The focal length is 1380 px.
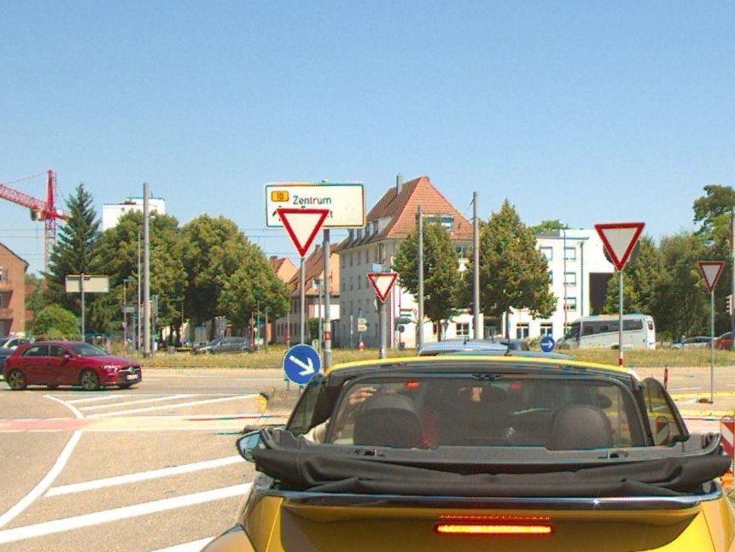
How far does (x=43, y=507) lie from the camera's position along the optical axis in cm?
1335

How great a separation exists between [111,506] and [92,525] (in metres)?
1.32

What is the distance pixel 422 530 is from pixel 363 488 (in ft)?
0.84

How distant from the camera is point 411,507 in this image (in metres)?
3.36

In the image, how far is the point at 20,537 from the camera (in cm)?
1120

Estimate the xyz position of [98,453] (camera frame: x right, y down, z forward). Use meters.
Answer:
(-3.77, 2.38, 19.76)

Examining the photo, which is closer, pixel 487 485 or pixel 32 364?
pixel 487 485

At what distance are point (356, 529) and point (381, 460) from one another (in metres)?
0.34

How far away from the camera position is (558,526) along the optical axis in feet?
11.3

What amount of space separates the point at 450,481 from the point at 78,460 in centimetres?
1545

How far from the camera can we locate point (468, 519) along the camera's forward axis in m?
3.41

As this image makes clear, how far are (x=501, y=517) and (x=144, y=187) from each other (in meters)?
69.7

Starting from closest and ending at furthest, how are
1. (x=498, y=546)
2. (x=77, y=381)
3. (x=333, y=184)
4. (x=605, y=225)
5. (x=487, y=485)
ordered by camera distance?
(x=498, y=546)
(x=487, y=485)
(x=605, y=225)
(x=333, y=184)
(x=77, y=381)

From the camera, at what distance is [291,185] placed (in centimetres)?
2573

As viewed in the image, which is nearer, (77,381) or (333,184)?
(333,184)

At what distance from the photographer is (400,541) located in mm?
3405

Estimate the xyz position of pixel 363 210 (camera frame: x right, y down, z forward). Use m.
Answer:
(-0.06, -1.15, 25.79)

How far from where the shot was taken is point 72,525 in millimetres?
11760

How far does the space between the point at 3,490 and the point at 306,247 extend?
7.64 metres

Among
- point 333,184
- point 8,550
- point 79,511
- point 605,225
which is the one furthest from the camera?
point 333,184

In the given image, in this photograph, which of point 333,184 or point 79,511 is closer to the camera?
point 79,511

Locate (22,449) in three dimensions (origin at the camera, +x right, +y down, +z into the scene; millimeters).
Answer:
(-5115, 2469, 21027)

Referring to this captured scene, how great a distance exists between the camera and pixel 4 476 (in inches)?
662
